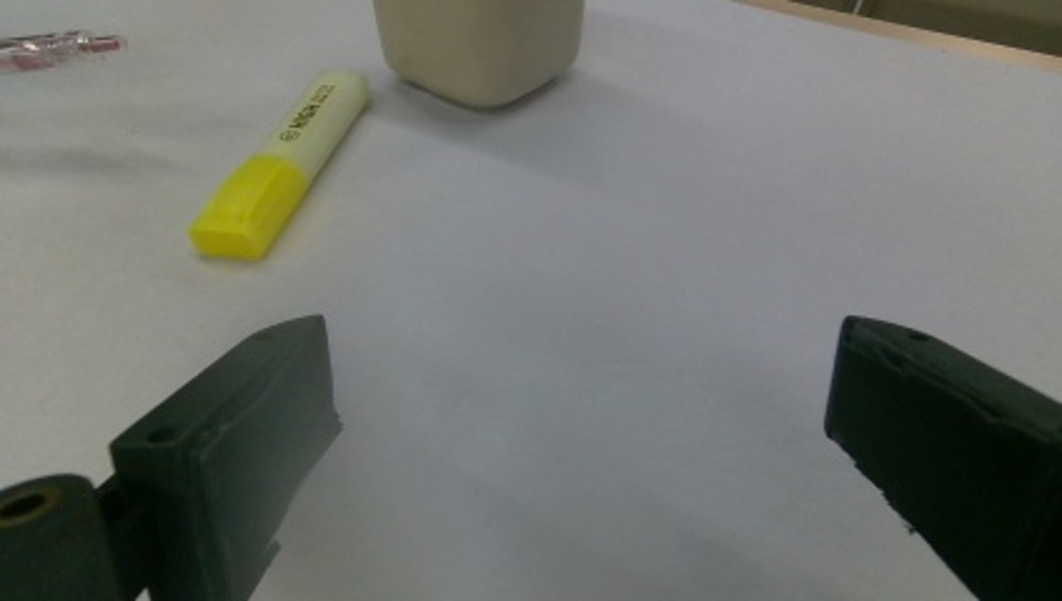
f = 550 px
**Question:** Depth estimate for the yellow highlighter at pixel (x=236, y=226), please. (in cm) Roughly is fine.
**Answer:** 17 cm or so.

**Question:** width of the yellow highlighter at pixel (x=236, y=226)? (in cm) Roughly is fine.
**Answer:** 2 cm, roughly.

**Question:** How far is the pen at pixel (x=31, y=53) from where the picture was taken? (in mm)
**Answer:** About 286 mm.

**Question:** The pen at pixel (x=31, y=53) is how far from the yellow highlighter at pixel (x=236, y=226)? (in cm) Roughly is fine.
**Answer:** Roughly 23 cm in a straight line.

